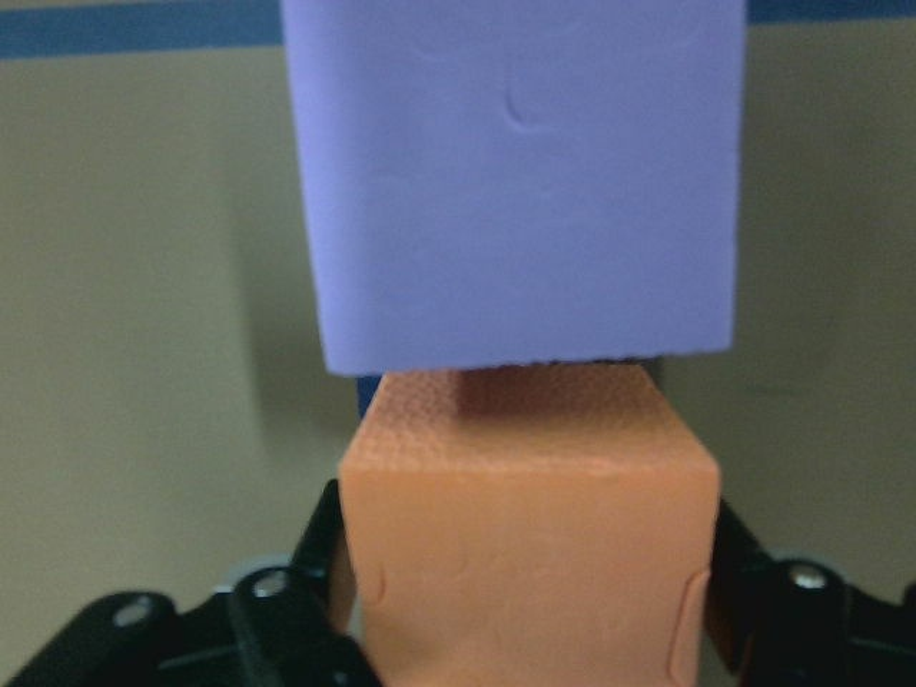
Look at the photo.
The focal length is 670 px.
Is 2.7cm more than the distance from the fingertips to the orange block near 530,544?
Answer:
No
